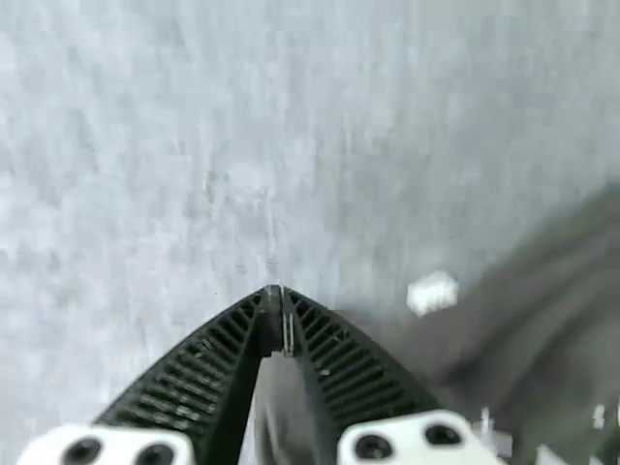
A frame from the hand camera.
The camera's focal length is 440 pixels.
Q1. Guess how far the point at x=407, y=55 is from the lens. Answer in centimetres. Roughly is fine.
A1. Depth: 17 centimetres.

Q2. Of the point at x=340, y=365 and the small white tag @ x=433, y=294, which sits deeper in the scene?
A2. Probably the small white tag @ x=433, y=294.

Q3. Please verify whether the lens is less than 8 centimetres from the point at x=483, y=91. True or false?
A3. False

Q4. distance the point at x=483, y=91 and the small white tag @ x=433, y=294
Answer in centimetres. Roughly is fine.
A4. Around 8 centimetres, point to point.

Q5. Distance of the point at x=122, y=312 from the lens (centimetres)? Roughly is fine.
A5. It's 18 centimetres away.

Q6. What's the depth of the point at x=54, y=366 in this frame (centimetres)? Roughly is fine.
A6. About 18 centimetres.

